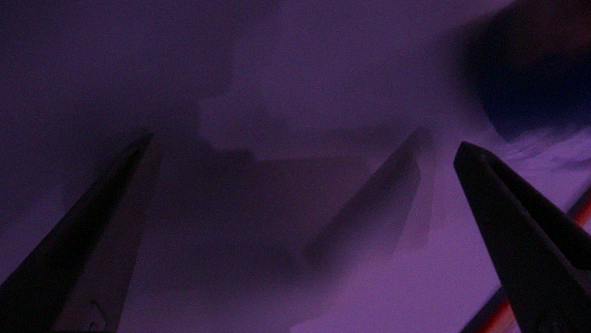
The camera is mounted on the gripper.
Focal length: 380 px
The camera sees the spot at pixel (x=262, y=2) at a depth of 12.9 cm.
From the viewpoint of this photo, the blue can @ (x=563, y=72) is 10.7 cm away.
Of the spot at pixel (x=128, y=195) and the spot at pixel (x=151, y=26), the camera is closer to the spot at pixel (x=128, y=195).
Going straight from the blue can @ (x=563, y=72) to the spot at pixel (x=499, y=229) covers 4.7 cm.
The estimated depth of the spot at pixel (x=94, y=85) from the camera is 11.9 cm.
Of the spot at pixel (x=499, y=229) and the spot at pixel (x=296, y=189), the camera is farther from the spot at pixel (x=296, y=189).
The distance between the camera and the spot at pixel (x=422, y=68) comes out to 13.9 cm.
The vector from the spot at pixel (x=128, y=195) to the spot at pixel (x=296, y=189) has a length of 5.4 cm.
